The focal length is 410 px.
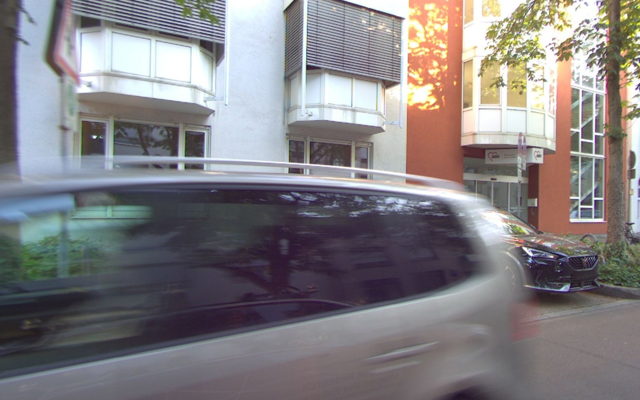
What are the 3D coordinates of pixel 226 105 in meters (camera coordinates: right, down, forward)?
(-2.28, -2.25, 10.28)

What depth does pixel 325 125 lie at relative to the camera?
37.3 feet

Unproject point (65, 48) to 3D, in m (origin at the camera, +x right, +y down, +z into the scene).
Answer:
(-2.19, -1.25, 3.70)

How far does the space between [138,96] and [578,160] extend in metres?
20.8

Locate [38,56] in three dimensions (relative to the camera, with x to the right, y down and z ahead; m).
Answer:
(-2.17, -1.07, 3.33)

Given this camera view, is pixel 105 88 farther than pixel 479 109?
No

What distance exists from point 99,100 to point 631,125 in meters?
21.9

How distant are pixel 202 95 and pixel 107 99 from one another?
203 centimetres

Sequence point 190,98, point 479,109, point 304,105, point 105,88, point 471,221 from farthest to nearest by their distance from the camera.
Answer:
point 479,109
point 304,105
point 190,98
point 105,88
point 471,221

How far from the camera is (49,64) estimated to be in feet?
11.5

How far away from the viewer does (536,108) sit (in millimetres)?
13752

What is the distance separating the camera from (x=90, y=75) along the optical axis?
321 inches

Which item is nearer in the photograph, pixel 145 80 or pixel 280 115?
pixel 145 80

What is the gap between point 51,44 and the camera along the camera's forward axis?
3316 millimetres

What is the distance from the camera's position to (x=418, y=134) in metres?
13.2

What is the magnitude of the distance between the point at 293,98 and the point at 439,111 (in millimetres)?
5666

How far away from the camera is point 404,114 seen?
1267cm

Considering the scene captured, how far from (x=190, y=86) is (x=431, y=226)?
7912 mm

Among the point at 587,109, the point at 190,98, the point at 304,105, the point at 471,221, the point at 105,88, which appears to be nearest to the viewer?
the point at 471,221

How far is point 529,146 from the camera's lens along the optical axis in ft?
44.8

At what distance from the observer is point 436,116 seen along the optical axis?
1359 cm

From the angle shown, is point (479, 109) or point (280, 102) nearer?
point (280, 102)

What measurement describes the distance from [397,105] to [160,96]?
5.86 meters
